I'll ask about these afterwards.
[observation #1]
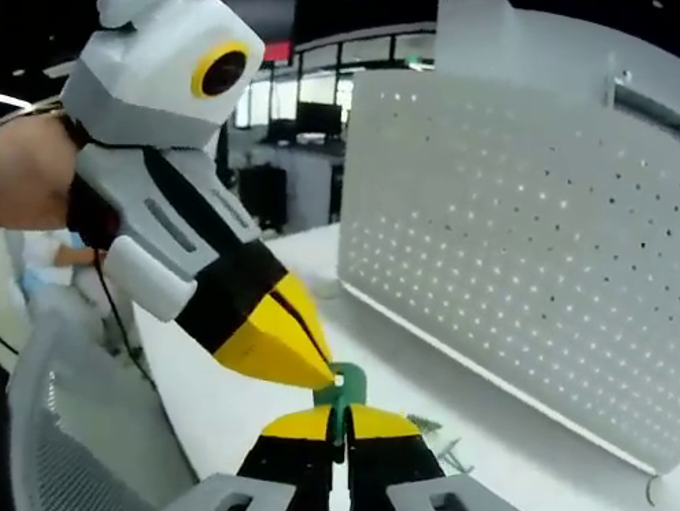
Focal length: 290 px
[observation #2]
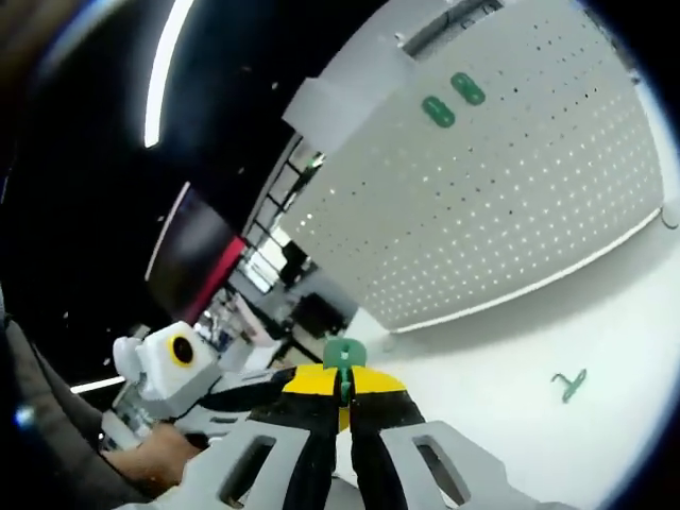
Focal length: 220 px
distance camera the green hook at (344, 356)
about 123 millimeters
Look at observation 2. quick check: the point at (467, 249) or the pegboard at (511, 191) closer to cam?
the pegboard at (511, 191)
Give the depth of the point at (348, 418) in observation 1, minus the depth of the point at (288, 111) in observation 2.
-2392 millimeters
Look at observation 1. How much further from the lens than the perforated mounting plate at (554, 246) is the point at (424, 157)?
about 94 millimeters
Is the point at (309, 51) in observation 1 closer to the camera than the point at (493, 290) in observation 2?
no
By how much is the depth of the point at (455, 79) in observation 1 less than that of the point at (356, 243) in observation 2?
127 millimeters
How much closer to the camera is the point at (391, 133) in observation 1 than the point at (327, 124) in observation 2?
2074 millimeters
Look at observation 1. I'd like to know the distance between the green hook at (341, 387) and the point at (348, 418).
about 24 millimeters
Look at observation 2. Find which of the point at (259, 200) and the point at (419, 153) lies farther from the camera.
the point at (259, 200)
